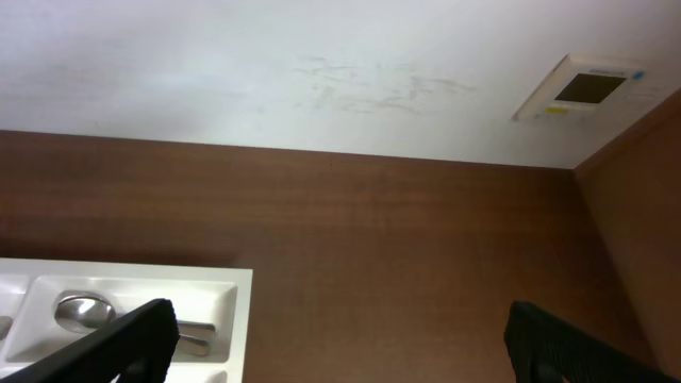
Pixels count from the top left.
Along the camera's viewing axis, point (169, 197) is 55.1 centimeters out.
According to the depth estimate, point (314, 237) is 55.6 centimeters from the camera.
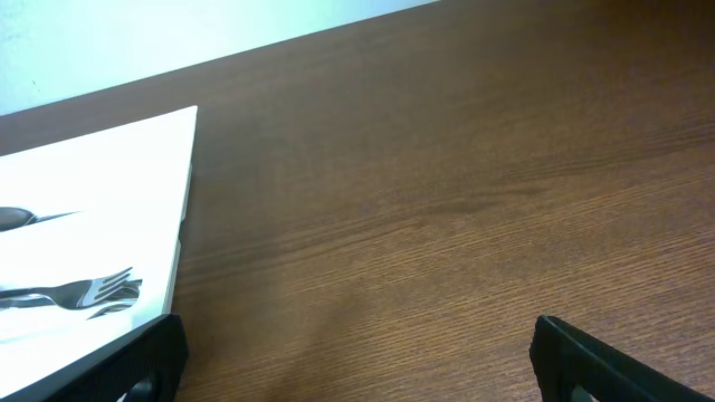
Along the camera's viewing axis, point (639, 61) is 38.1 centimeters out.
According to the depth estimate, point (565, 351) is 7.9 centimeters from the camera.
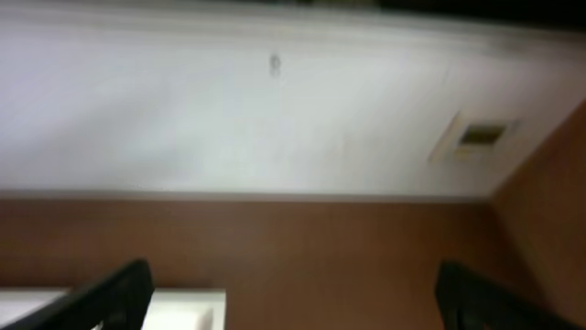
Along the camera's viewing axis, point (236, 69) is 44.8 centimeters out.
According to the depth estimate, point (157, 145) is 55.1 centimeters from the camera.
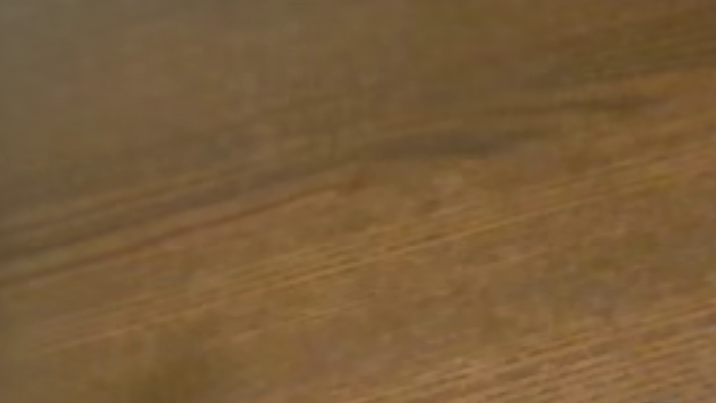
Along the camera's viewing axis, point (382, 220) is 27.7 centimeters out.
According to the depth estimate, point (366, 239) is 27.2 centimeters from the camera.
